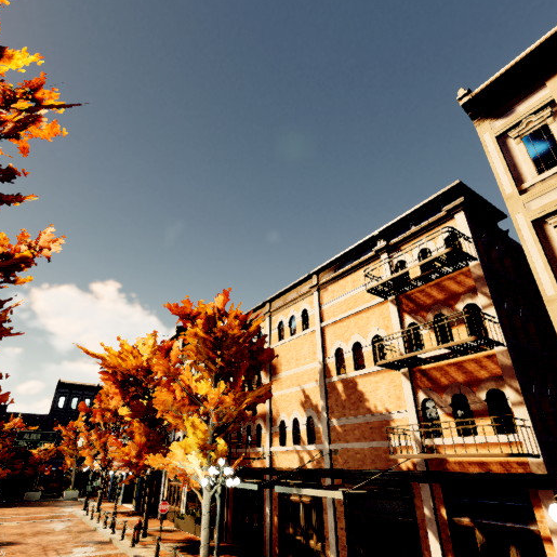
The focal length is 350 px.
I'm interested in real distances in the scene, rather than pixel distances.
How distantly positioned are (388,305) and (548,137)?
21.6 ft

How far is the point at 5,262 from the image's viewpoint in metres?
10.9

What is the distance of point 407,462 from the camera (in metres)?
10.8

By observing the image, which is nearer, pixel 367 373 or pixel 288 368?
pixel 367 373

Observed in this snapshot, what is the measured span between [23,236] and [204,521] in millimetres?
12419

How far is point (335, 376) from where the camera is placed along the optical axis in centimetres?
1411

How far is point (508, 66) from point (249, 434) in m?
18.3

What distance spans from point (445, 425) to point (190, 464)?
8404mm

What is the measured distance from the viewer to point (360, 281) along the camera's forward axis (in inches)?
575

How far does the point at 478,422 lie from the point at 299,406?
25.3 ft

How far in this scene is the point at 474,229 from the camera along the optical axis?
38.9 feet

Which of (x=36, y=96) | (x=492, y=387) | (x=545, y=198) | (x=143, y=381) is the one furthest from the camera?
(x=143, y=381)

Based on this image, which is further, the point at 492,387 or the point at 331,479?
the point at 331,479

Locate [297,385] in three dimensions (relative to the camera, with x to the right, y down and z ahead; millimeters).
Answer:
(865, 5018, 15954)

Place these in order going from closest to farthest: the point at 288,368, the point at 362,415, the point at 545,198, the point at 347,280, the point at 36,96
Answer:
the point at 36,96
the point at 545,198
the point at 362,415
the point at 347,280
the point at 288,368

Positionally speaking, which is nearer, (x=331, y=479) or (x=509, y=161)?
(x=509, y=161)

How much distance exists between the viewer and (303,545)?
1326cm

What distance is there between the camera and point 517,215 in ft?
30.4

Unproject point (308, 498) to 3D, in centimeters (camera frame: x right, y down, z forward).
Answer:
(120, 895, 1382)

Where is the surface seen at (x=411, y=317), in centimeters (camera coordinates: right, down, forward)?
(455, 139, 1213)

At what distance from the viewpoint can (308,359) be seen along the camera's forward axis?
1587cm

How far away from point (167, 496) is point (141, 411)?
10.1m

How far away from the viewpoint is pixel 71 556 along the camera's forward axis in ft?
46.6
